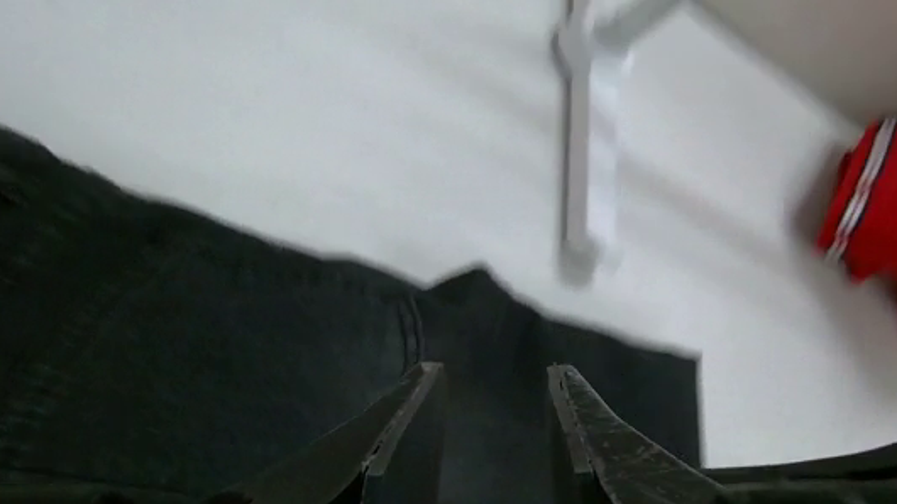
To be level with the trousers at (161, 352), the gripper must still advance 0.074 m.
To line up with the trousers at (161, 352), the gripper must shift left.
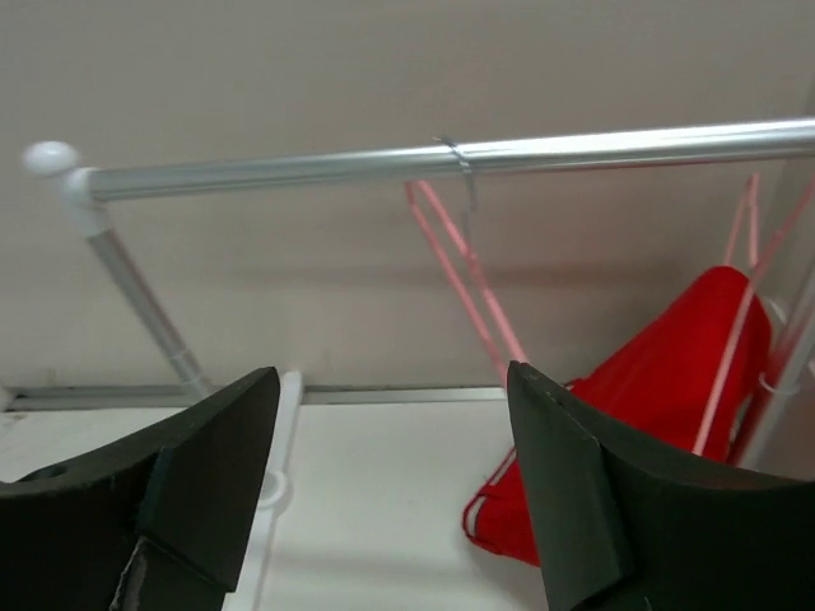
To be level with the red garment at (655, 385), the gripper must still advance 0.126 m.
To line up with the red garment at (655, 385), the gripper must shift right.
